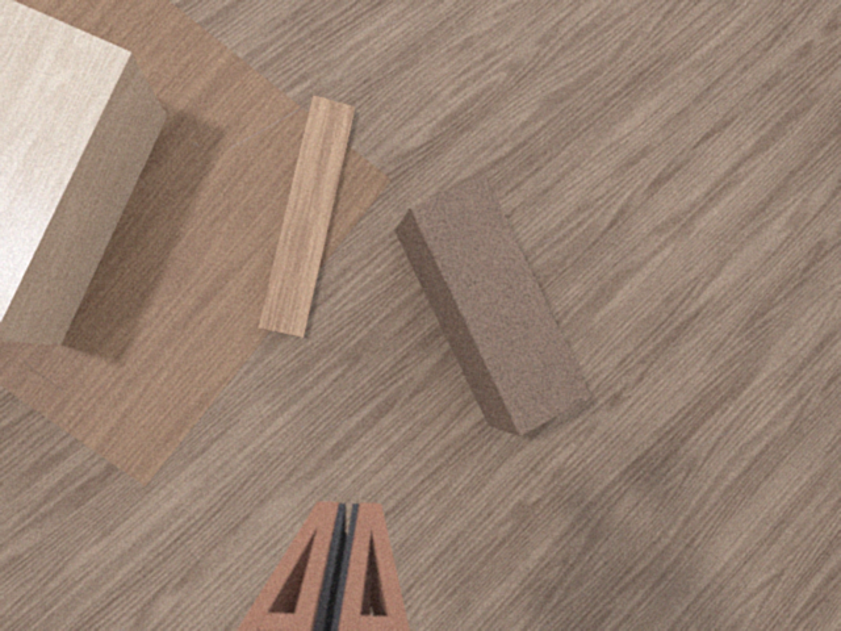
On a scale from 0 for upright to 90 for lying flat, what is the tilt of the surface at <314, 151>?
90 degrees
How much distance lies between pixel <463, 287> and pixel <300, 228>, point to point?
13.1 cm
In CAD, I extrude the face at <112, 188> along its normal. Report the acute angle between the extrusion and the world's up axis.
90 degrees
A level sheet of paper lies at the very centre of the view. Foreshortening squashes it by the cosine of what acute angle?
12 degrees
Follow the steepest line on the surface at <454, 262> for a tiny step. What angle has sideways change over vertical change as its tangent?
90 degrees
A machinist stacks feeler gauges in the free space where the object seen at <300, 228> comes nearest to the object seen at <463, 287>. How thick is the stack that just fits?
4.9 cm
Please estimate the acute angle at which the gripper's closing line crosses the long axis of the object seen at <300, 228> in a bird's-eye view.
80 degrees
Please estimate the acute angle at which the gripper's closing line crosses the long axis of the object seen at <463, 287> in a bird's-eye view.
62 degrees
